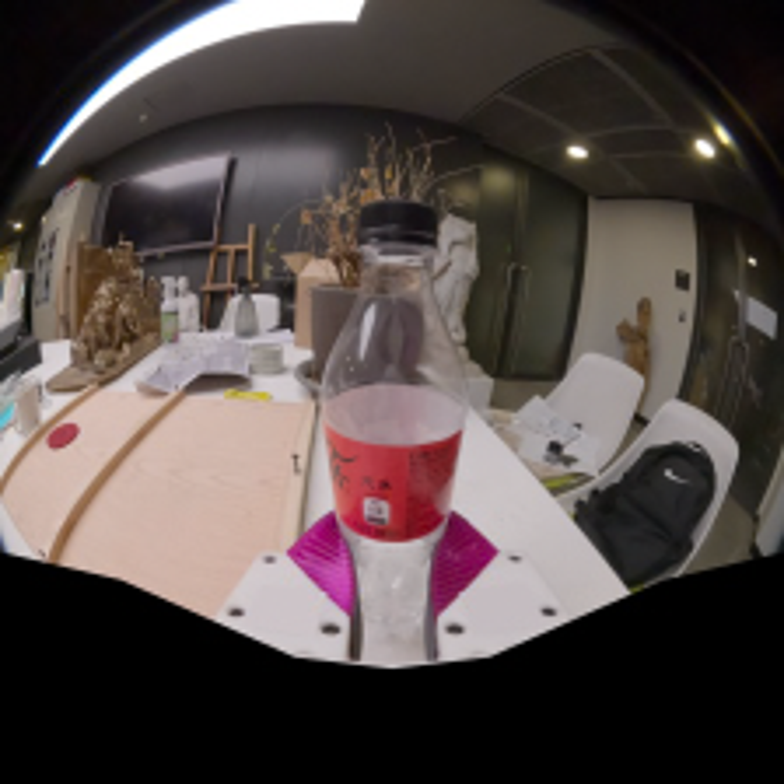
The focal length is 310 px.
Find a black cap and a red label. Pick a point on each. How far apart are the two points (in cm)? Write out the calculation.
Black cap: at (386, 218), depth ≈ 8.0 cm
Red label: at (386, 495), depth ≈ 9.3 cm
Offset in the image plane ≈ 8.3 cm
Depth offset = 9.3 - 8.0 = 1.3 cm
Distance = sqrt(offset in the image plane^2 + depth offset^2) = sqrt(8.3^2 + 1.3^2) = 8.4 cm
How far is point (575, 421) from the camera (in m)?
1.12
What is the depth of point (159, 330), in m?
0.79
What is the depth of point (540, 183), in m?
2.64
